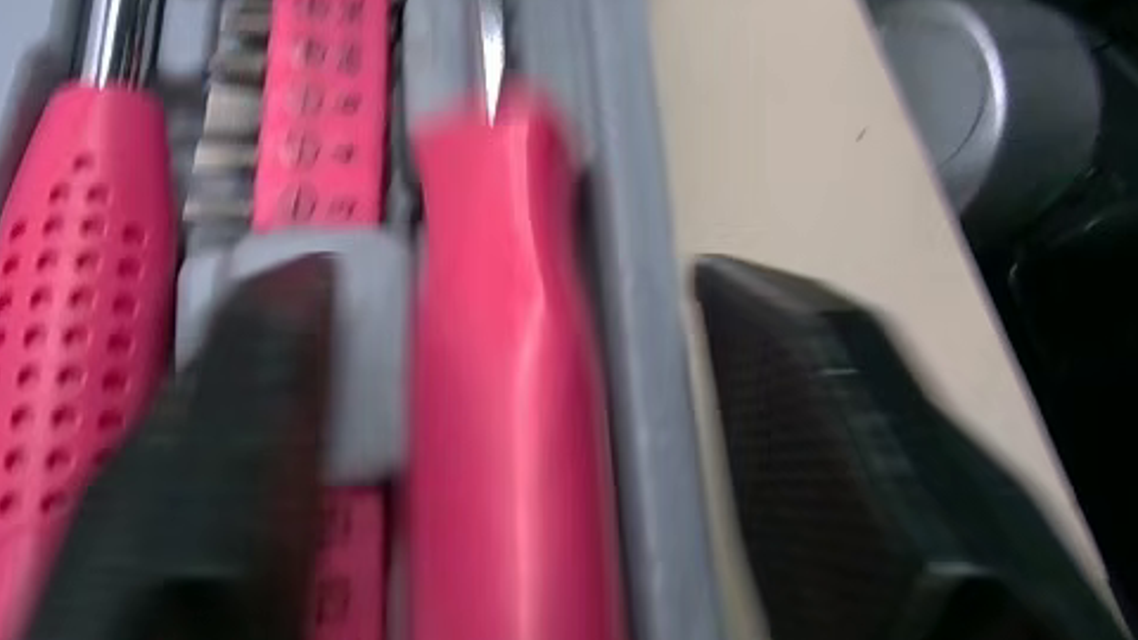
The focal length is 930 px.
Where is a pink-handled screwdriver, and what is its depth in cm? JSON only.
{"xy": [501, 510], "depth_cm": 9.3}
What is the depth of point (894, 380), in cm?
7.3
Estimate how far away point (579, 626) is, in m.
0.089
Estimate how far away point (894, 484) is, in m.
0.064
